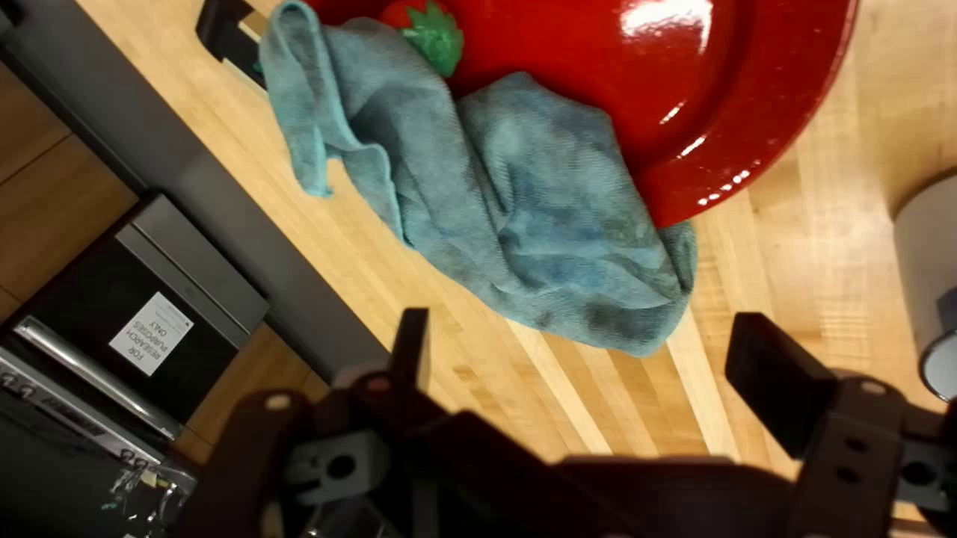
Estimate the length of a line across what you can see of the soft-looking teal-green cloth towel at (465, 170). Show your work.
Actual size: about 27.9 cm
Endpoints: (265, 72), (693, 281)
Size in the image = sqrt((693 - 265)^2 + (281 - 72)^2) = 476 px
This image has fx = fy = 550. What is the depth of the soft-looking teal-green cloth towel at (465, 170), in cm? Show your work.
Depth = focal length * actual size / size in the image = 550 * 27.9 / 476 = 32.2 cm
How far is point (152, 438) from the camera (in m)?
2.227
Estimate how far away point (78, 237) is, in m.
2.108
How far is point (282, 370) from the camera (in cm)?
286.9
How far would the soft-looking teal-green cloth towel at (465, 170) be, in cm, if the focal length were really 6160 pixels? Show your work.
Depth = focal length * actual size / size in the image = 6160 * 27.9 / 476 = 361.1 cm
